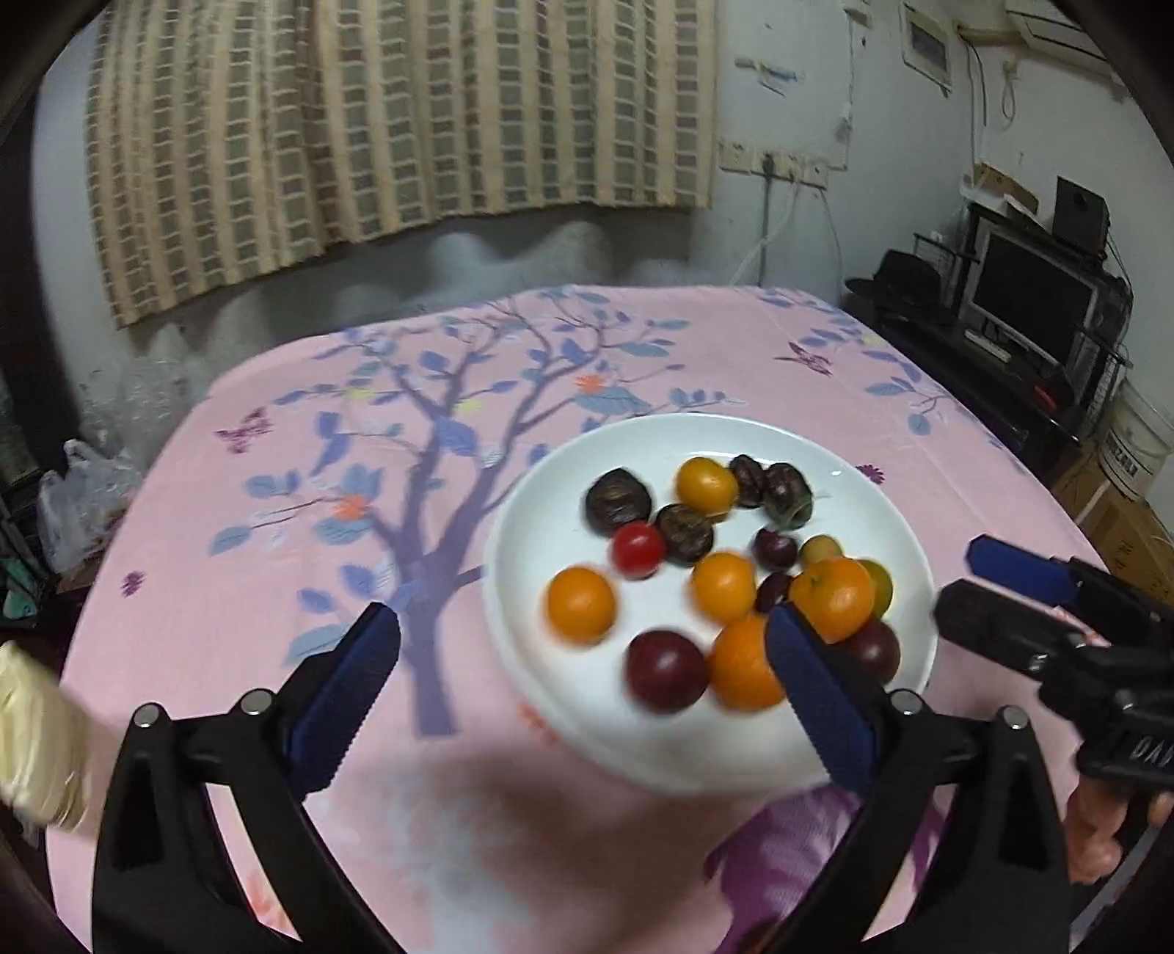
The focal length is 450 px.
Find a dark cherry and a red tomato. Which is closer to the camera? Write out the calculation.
Dark cherry: at (666, 671), depth ≈ 17.2 cm
Red tomato: at (637, 544), depth ≈ 23.4 cm
Depths: 17.2 < 23.4
Closer: dark cherry
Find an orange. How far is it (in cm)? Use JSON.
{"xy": [833, 594], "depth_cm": 17.4}
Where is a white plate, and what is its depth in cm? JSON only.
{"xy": [703, 750], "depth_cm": 17.0}
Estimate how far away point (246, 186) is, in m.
0.520
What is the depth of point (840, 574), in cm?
17.8
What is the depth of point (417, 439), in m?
0.347
